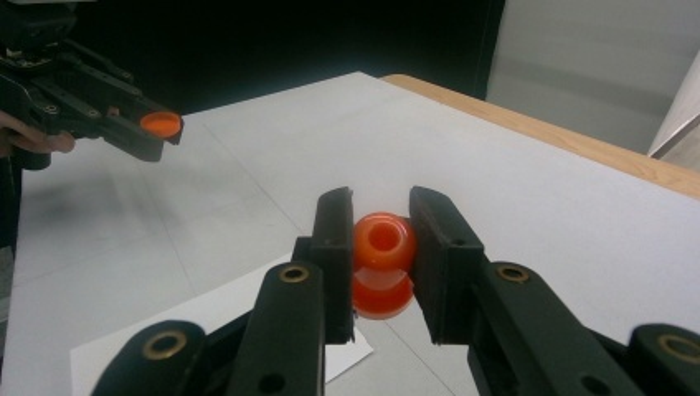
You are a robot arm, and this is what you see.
The image puts the point at <532, 18> at a depth of 1.453 m.
The Euclidean distance from the point at <694, 213> to the point at <360, 291> measures 0.352 m.
The point at <157, 154> is at a depth of 0.259 m.
